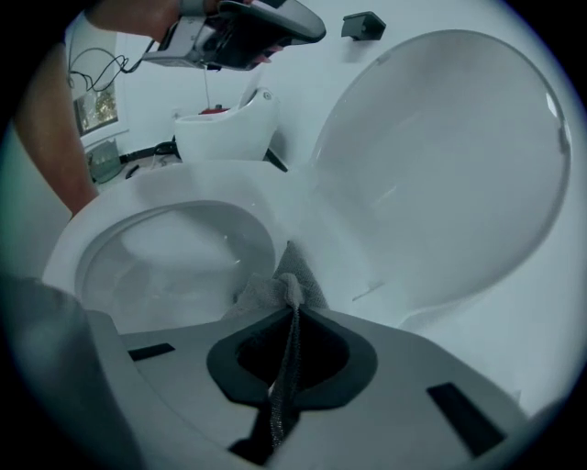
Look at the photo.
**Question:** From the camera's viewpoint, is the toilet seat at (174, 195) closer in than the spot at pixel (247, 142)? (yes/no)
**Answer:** Yes

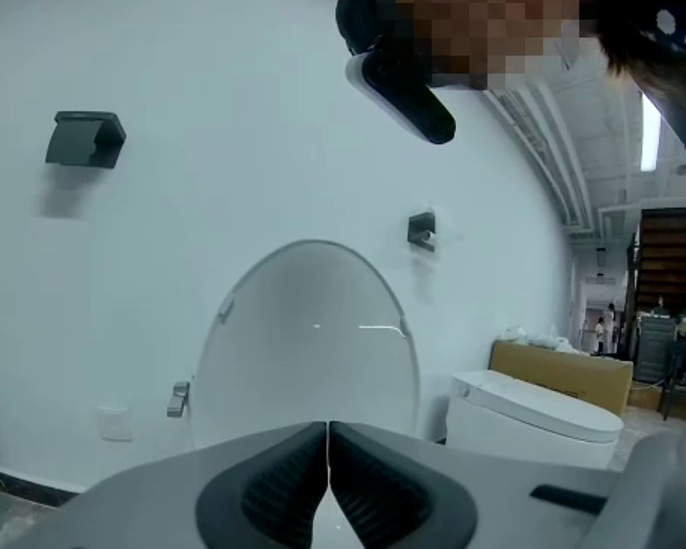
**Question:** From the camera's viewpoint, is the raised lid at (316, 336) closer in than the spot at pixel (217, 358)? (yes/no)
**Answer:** No

